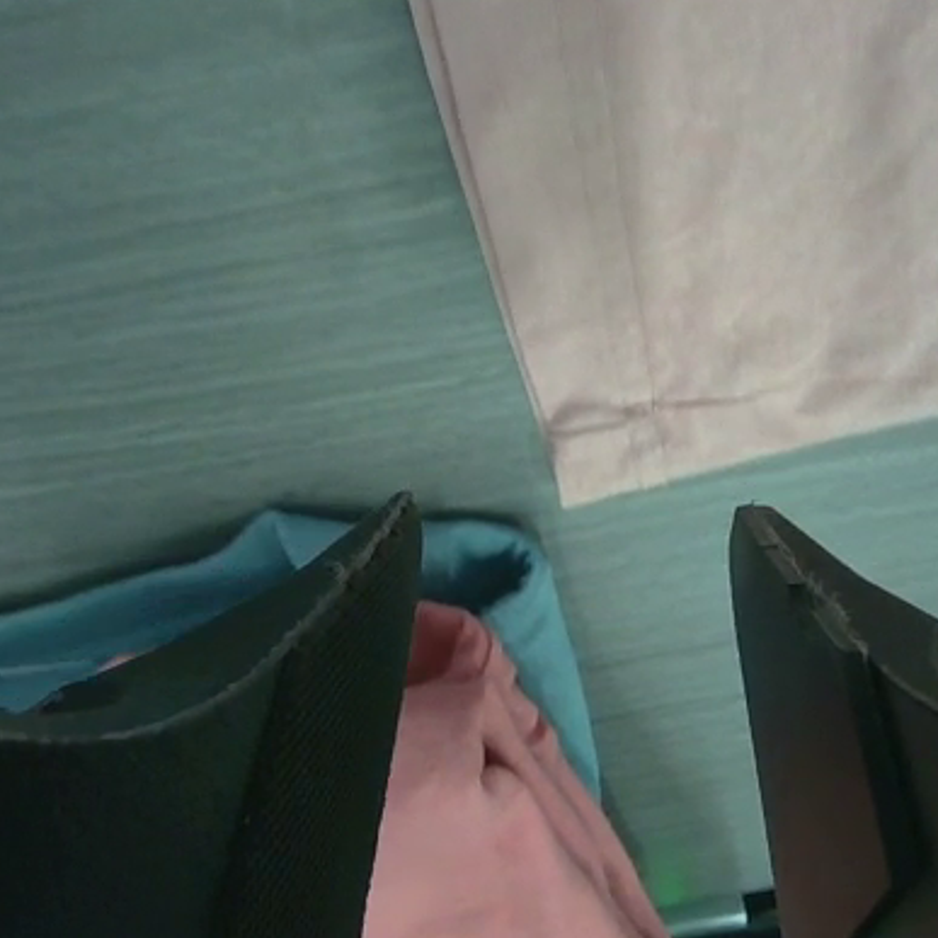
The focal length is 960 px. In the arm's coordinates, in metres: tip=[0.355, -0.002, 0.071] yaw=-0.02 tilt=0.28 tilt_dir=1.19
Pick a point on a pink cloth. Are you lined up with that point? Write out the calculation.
Pink cloth: pixel (500, 868)
Spot straight below the gripper: (556, 327)
Error right in the image: about -0.019 m
Error up in the image: about -0.113 m
Image right, in the arm's axes = (cos(yaw), sin(yaw)) = (cos(-0.02), sin(-0.02)) = (1.000, -0.020)
Image up, in the arm's axes = (-sin(yaw), cos(yaw)) = (0.020, 1.000)
Move = error right * image right + error up * image up = -0.019 * (1.000, -0.020) + (-0.113) * (0.020, 1.000) = (-0.021, -0.113) m
Target = tip + move = (0.355, -0.002) + (-0.021, -0.113) = (0.334, -0.115) m
Length of the move = sqrt((-0.021)^2 + (-0.113)^2) = 0.115 m
Lined up (within 0.02 m)? 0.115 >= 0.02, so no
